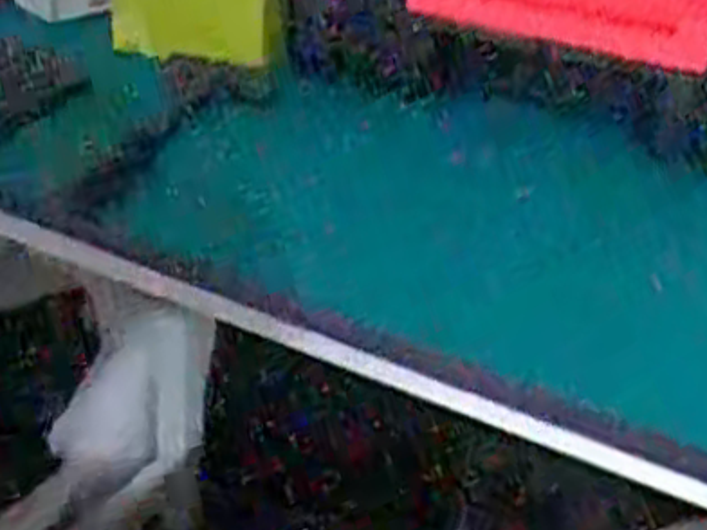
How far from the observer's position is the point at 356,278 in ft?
2.901

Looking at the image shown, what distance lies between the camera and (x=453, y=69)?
2.519ft

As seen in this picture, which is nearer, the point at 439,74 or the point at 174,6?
the point at 439,74

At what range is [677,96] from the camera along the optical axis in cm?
76.6

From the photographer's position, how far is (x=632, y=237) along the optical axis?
2.739 feet

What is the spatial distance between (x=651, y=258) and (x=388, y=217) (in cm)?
18.0

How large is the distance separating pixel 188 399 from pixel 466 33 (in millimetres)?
674

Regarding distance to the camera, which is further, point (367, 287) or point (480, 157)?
point (367, 287)

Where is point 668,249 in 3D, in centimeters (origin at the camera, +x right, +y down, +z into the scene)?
(21.0, -1.0, 83.4)

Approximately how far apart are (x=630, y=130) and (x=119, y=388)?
0.712 meters

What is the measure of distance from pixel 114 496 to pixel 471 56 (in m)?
0.743

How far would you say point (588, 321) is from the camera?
87.3 centimetres

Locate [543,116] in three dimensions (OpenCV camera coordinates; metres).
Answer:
(0.118, -0.093, 0.776)

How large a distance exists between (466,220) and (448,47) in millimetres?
125

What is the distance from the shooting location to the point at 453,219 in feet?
2.740

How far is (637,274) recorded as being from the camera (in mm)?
849

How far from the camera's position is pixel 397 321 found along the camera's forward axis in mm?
875

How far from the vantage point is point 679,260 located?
84.1cm

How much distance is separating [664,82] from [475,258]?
17.8 cm

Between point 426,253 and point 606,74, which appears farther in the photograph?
point 426,253

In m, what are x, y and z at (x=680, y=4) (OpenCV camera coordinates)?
(0.227, -0.180, 0.862)
